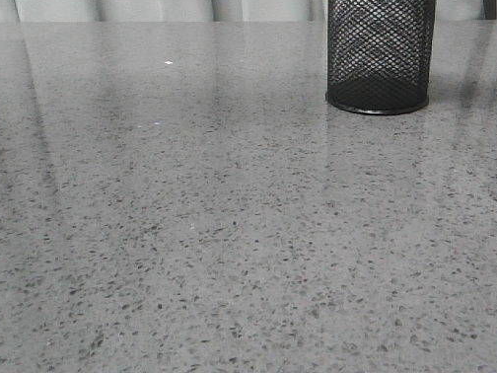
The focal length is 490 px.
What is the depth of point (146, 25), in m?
0.71
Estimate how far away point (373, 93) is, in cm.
35.1
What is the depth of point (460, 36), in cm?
72.1
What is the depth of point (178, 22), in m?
0.67
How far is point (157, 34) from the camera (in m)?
0.72
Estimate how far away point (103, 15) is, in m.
0.71
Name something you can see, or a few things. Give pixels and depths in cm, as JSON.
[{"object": "black wire mesh bucket", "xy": [381, 23], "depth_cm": 33.2}]
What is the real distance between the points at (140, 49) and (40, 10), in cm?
13.8
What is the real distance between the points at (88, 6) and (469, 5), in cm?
54.1
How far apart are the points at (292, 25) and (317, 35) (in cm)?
7.5
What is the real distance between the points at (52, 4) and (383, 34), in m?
0.53
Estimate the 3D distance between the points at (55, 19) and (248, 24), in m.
0.27
